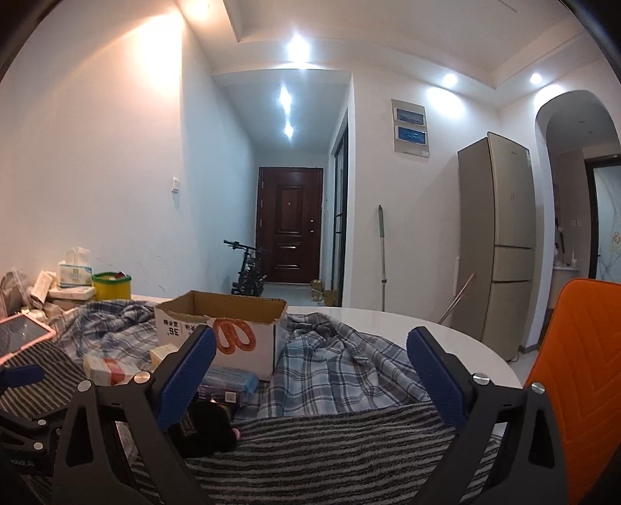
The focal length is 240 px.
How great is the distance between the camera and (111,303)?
0.436 metres

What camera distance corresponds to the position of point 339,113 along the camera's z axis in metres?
2.331

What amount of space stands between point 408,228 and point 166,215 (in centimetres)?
171.9

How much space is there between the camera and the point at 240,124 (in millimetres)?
2723

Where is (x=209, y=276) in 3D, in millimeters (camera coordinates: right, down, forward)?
(-958, 164, 2168)

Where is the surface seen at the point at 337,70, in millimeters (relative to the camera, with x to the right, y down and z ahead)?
(244, -1621, 1564)

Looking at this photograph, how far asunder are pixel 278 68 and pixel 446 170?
168.3 cm

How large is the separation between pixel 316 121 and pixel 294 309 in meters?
2.836

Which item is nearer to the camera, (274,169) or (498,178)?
(498,178)

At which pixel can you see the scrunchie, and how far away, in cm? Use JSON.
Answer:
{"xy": [205, 427], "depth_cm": 14.9}

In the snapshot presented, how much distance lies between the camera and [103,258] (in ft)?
2.526

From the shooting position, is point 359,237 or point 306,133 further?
point 306,133

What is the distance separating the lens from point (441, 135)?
1.630 metres

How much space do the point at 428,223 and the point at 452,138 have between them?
0.861 meters

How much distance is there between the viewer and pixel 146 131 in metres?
0.945

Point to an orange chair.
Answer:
[578, 373]

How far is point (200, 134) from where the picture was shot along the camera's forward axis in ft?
5.375

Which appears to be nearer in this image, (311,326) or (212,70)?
(311,326)

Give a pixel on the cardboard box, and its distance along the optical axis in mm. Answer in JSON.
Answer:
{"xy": [222, 324], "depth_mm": 310}

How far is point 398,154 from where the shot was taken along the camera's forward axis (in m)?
1.647
